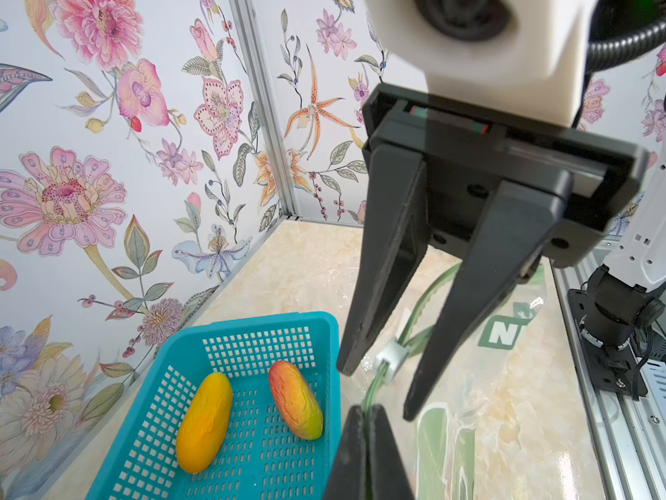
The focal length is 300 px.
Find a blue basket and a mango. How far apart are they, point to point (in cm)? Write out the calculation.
Blue basket: pixel (260, 486), depth ≈ 39.0 cm
Mango: pixel (296, 402), depth ≈ 42.0 cm
Difference in the image plane ≈ 9.7 cm
Depth difference = 42.0 − 39.0 = 3.0 cm
Distance = √(difference in the image plane² + depth difference²) = √(9.7² + 3.0²) = 10.2 cm
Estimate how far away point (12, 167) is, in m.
0.365
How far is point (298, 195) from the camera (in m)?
0.937
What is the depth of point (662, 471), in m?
0.377
